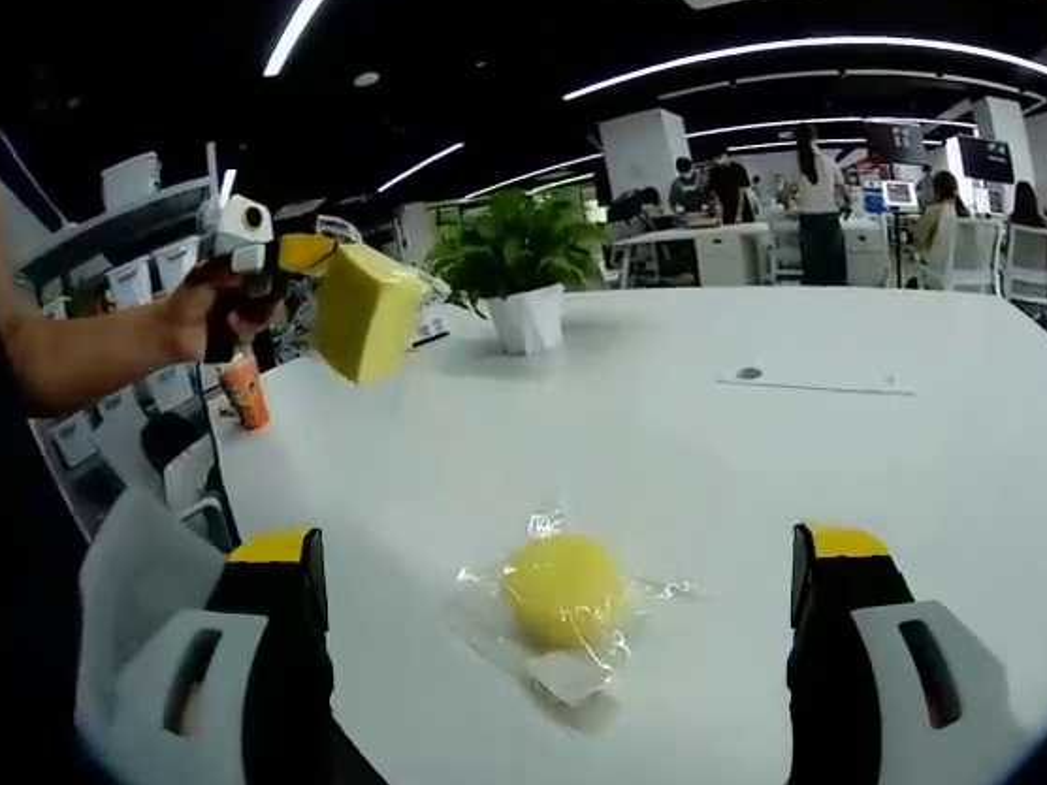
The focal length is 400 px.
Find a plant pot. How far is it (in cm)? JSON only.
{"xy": [528, 319], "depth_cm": 77.3}
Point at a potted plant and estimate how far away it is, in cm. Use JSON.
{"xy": [515, 256], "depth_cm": 68.8}
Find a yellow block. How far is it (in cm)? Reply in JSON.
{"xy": [370, 294], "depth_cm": 24.0}
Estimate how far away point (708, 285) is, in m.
3.034
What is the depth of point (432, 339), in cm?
109.3
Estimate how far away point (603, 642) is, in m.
0.207
